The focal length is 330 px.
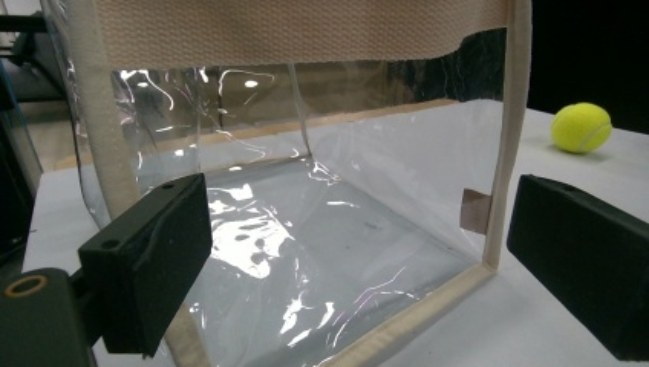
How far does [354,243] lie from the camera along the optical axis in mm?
262

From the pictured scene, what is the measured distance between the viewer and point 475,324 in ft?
0.639

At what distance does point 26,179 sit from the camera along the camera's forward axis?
60.46 inches

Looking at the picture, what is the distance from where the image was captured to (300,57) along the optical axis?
4.93 inches

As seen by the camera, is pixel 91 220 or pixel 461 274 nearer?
pixel 461 274

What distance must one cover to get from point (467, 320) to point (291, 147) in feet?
0.981

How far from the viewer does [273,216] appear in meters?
0.294

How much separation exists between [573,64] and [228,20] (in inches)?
40.36

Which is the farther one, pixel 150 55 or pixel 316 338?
pixel 316 338

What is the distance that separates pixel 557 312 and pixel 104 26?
0.893ft

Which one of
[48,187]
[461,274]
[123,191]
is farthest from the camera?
[48,187]

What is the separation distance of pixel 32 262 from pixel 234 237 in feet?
0.466

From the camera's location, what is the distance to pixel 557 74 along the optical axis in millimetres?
887

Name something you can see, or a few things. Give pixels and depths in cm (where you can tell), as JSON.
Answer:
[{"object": "clear plastic bag", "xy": [306, 230]}, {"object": "tennis ball", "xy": [582, 129], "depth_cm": 43.2}]

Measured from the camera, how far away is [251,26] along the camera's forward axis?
0.386 ft

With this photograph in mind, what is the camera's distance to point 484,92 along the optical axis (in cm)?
20.4

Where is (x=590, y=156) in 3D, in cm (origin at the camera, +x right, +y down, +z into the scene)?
(36.3, -3.7, 45.0)

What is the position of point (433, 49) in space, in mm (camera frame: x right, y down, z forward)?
(45, -55, 136)
